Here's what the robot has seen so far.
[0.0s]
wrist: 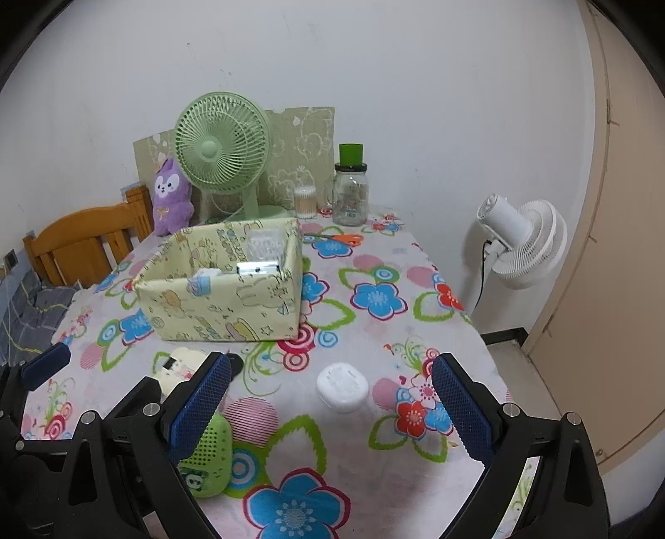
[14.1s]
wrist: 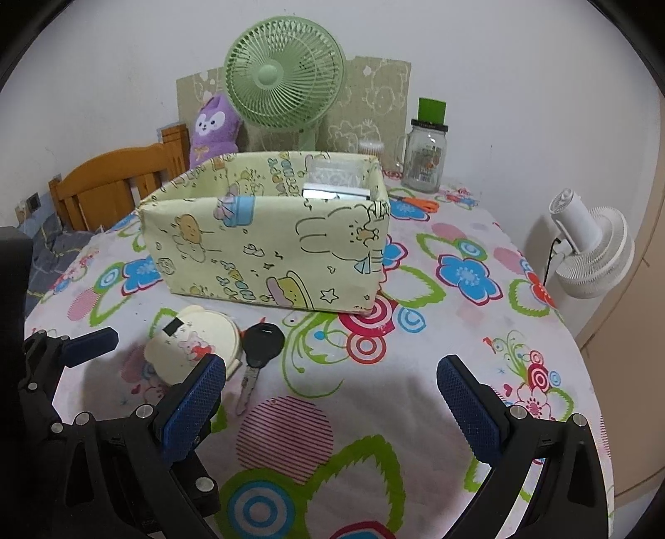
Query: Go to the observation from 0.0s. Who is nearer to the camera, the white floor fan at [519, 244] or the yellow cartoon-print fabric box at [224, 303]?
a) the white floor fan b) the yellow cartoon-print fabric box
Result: b
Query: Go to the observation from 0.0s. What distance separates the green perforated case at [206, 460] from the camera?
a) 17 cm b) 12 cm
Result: a
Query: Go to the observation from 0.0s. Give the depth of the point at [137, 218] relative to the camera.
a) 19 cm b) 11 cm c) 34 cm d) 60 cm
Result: d
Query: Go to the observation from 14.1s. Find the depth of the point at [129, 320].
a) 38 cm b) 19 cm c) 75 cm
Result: b
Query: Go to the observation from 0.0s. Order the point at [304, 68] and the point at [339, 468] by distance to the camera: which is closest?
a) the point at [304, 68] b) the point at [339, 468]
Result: b
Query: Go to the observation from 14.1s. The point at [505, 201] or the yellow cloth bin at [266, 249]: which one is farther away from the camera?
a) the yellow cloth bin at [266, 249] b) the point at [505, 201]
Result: b
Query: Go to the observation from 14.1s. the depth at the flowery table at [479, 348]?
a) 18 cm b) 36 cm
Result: a
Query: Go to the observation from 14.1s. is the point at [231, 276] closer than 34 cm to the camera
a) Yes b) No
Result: a
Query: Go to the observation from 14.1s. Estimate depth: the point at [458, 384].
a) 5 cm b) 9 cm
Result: b
